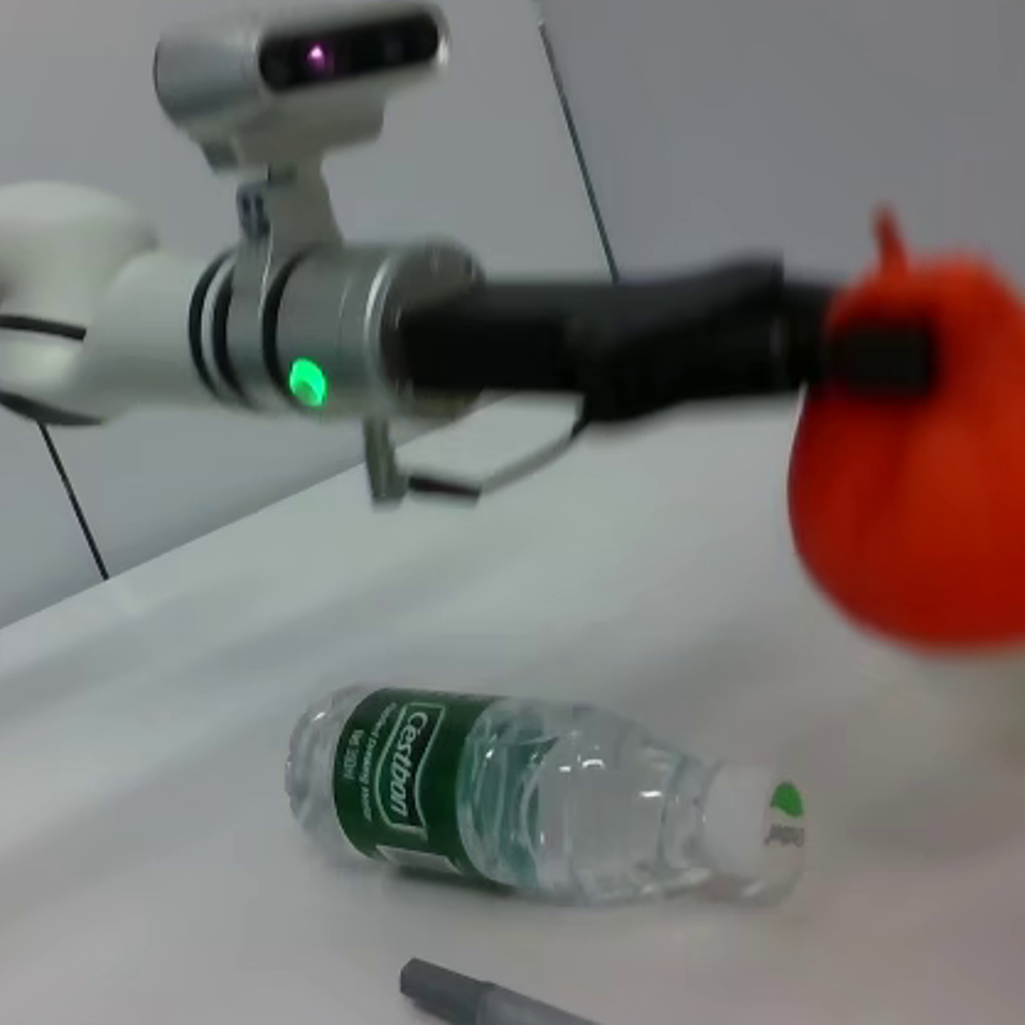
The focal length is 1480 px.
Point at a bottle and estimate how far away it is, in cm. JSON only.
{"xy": [556, 802], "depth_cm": 45.9}
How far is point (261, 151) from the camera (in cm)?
48.6
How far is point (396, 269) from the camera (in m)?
0.475
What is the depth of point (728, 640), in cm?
60.7
